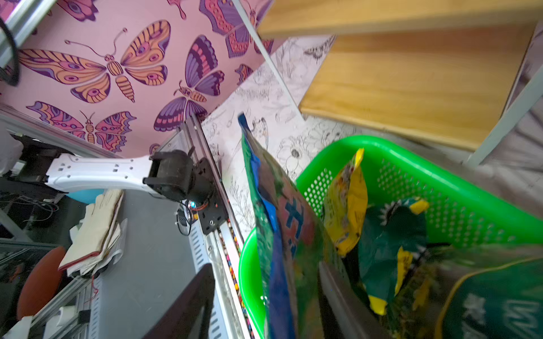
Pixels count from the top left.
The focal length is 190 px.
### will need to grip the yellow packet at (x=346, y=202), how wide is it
2.0 inches.

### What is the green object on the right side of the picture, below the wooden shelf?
It is a green plastic basket with holes in its sides.

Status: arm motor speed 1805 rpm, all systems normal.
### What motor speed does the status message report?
The reported motor speed is 1805 rpm.

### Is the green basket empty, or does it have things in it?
The green basket has several shiny packets in it.

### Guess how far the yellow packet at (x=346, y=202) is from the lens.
8.1 inches.

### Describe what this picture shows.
A gripper's dark fingers are at a shiny green and blue packet by a green basket of other packets, with wooden shelves above, a white and black robot arm over a grey surface at left, and a pink butterfly-patterned backdrop behind.

